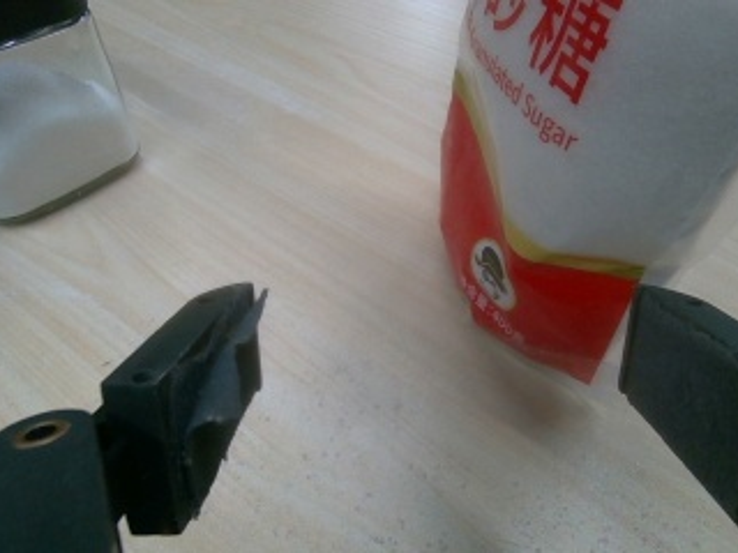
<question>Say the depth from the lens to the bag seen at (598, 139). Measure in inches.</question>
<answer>Estimated at 3.8 inches.</answer>
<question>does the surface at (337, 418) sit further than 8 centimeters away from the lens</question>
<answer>yes</answer>
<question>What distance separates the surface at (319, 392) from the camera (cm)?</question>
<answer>It's 16.3 centimeters away.</answer>
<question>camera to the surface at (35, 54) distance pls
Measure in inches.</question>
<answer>The depth is 7.1 inches.</answer>
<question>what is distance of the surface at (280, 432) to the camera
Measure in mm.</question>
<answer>About 155 millimeters from the camera.</answer>
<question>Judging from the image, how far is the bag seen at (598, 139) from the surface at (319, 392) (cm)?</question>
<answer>Just about 11.1 centimeters.</answer>
